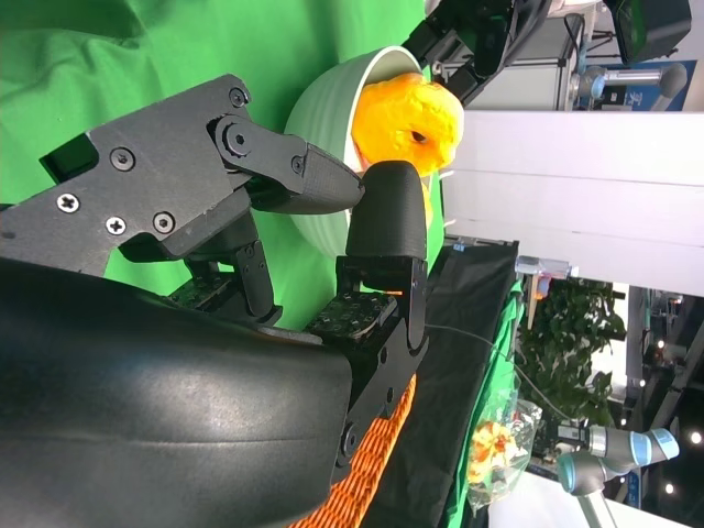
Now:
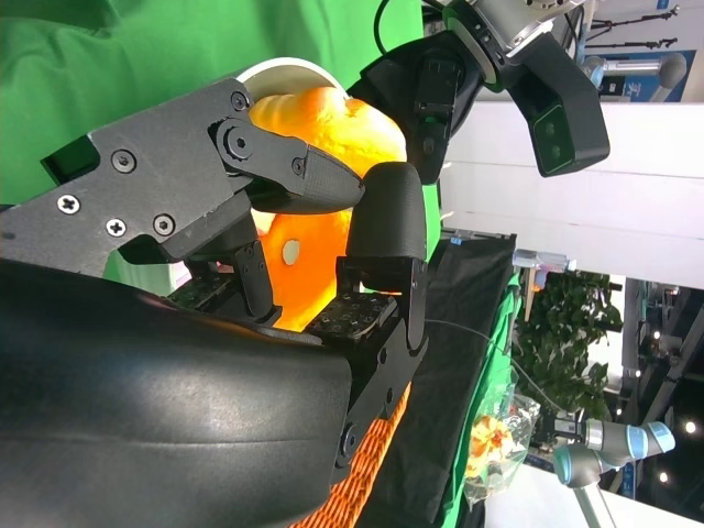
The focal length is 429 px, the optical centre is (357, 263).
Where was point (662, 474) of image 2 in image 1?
[668, 486]
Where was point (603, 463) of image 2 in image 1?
[607, 470]
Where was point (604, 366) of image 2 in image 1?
[608, 375]
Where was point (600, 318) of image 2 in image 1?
[603, 326]
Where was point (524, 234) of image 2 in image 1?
[526, 241]
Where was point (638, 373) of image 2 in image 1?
[642, 383]
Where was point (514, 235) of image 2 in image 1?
[516, 242]
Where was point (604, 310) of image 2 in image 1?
[607, 319]
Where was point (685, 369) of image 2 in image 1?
[690, 378]
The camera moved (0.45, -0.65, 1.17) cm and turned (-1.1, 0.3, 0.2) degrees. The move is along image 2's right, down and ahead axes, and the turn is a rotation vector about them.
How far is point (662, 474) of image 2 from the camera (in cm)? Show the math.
Match in image 1: (668, 486)
Lens distortion: small
Corrected for the turn = (668, 486) rotated by (1.1, -0.3, -0.2) degrees = (662, 474)
Shift in x = 662 - 662 = 0 px, too small to triangulate
Estimated depth: about 441.8 cm
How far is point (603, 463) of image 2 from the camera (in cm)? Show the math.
Match in image 1: (607, 470)
Lens distortion: small
Corrected for the turn = (607, 470) rotated by (1.1, -0.3, -0.2) degrees = (602, 458)
Shift in y = 458 - 463 = -5 px, too small to triangulate
Estimated depth: about 113.0 cm
